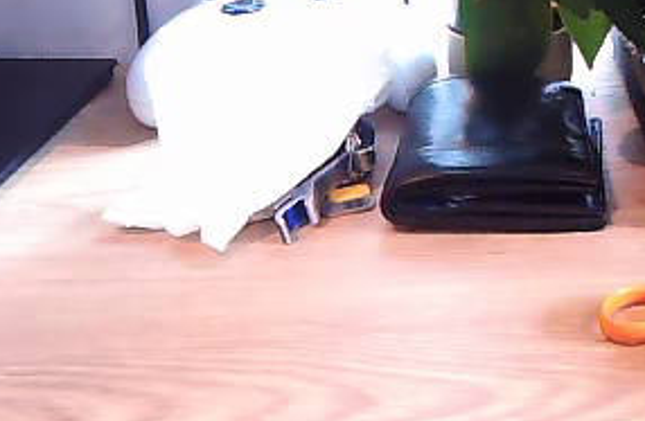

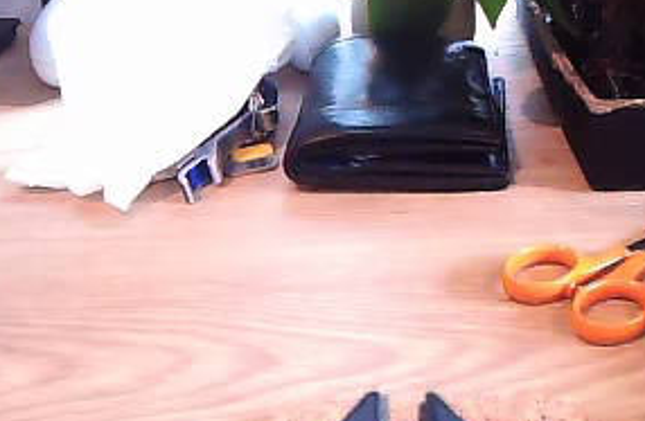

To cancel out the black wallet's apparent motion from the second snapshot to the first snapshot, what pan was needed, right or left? right
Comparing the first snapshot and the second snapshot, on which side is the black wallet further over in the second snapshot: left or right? left
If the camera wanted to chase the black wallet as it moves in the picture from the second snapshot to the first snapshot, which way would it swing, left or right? right
